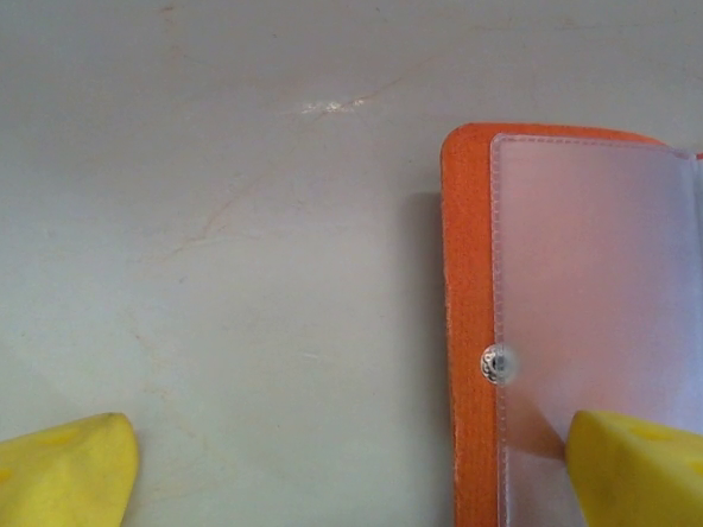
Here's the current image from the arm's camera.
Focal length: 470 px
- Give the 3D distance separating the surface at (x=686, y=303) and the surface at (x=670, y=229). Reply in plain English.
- The surface at (x=686, y=303) and the surface at (x=670, y=229) sit about 17 mm from each other.
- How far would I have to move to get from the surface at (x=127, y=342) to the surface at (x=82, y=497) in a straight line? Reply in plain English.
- From the surface at (x=127, y=342) to the surface at (x=82, y=497) it is 32 mm.
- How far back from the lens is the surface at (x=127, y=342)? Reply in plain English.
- In camera coordinates, the surface at (x=127, y=342) has a depth of 99 mm.
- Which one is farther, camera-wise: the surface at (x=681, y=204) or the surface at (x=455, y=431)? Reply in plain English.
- Seen from the camera, of the surface at (x=681, y=204) and the surface at (x=455, y=431) the further one is the surface at (x=681, y=204).
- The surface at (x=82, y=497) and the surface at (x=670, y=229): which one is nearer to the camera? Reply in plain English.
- The nearer to the camera, of the surface at (x=82, y=497) and the surface at (x=670, y=229), is the surface at (x=82, y=497).
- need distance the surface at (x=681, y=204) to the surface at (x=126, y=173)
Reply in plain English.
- A straight line from the surface at (x=681, y=204) to the surface at (x=126, y=173) would be 130 mm long.
